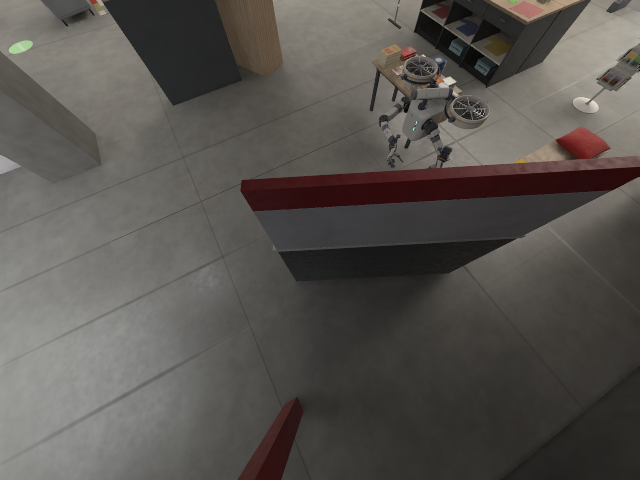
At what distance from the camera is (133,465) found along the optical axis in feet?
6.81

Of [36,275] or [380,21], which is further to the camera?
[380,21]

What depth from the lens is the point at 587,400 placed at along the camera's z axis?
214.1cm

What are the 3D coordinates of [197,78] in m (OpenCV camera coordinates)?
(-2.066, -2.724, 3.804)

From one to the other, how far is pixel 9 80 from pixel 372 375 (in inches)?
205.32

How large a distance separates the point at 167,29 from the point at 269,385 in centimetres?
480.4

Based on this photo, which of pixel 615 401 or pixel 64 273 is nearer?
pixel 615 401

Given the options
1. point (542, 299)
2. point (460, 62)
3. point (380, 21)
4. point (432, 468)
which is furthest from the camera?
point (380, 21)

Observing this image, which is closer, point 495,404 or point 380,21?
point 495,404

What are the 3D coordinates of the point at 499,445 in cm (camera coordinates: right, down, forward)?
(162.2, 185.7, 203.8)

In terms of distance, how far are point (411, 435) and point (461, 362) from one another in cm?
84.5

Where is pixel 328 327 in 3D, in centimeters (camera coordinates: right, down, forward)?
(9.3, 95.9, 247.2)

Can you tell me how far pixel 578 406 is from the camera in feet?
6.97

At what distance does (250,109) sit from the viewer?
385.2cm

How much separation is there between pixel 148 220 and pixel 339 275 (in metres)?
2.70

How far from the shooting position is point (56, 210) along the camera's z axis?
10.484 feet

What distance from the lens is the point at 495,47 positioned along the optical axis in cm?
368.5

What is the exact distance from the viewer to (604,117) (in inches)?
137.67

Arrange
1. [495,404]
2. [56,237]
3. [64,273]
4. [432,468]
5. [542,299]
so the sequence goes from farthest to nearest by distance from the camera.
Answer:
[56,237] > [64,273] > [542,299] > [495,404] > [432,468]

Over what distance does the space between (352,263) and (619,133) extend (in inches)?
185.77

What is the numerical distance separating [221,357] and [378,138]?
141.95 inches

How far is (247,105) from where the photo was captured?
3894 mm

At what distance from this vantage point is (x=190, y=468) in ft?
6.74
